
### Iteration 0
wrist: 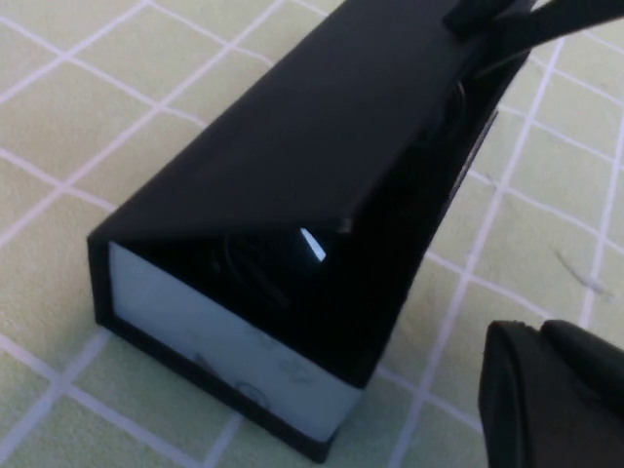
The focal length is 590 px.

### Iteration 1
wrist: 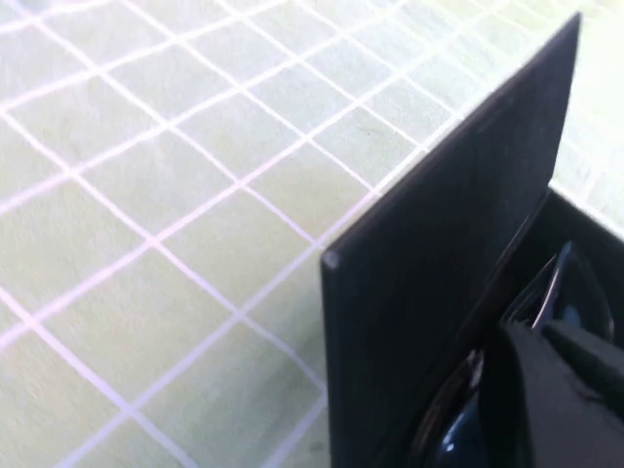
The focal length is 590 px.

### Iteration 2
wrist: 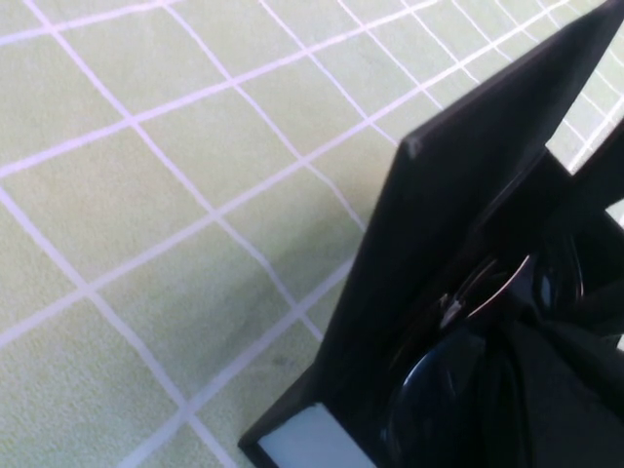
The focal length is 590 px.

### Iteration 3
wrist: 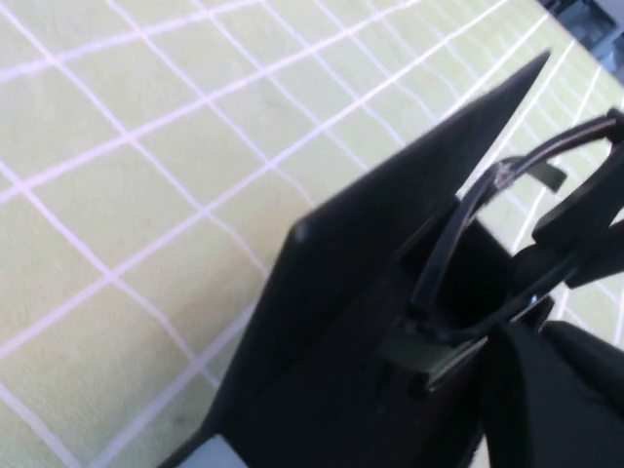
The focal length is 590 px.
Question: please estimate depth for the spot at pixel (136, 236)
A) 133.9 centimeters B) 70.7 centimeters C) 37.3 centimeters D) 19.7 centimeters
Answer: D

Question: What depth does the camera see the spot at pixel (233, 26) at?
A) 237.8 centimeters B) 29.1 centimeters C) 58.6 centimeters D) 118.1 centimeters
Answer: B

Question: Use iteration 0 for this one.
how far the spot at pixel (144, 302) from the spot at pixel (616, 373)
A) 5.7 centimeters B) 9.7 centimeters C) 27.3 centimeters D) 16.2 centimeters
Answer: B

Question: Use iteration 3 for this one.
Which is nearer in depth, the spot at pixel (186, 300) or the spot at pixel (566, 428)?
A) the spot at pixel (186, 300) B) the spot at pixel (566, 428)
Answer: B

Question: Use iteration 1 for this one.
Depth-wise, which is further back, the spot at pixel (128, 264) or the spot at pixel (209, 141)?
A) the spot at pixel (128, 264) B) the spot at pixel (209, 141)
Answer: B

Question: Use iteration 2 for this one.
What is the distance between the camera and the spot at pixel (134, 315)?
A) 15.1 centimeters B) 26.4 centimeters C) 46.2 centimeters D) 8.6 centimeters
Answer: A

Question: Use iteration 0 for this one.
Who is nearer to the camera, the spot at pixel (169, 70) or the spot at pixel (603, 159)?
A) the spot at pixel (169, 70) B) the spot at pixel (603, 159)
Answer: A

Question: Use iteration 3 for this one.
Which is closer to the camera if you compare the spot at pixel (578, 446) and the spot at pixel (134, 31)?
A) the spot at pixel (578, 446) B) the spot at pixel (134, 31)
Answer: A

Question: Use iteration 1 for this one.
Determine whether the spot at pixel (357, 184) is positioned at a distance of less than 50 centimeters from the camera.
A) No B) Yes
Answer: B

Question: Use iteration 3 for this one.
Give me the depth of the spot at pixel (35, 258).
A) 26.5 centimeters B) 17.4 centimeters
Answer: B

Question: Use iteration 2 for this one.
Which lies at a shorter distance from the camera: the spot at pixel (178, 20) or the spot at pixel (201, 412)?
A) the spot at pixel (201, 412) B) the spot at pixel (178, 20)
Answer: A

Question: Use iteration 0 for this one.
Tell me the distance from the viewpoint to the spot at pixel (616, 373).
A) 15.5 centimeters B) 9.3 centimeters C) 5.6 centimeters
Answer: B

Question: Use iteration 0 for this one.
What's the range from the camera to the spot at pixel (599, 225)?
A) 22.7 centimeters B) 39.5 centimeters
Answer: A

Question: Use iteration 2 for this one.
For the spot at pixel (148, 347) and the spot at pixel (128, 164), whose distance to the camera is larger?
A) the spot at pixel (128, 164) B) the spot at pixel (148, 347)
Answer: A

